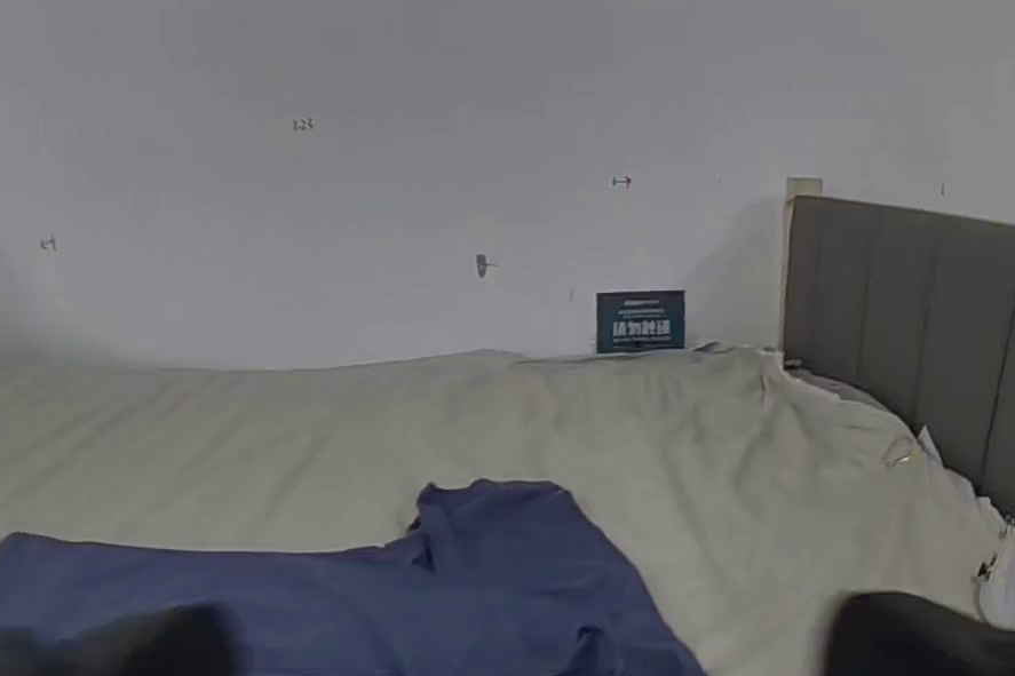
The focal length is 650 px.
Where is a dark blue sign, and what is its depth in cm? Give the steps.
Location: (627, 317)
Opposite edges: (598, 323), (685, 320)
Size in pixels = sqrt((685 - 598)^2 + (323 - 320)^2) = 87 px
True size: about 17.6 cm
Depth = focal length * true size / size in pixels = 650 * 17.6 / 87 = 131.5 cm
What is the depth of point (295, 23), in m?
1.121
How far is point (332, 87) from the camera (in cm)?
115.2
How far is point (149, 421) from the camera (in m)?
0.881
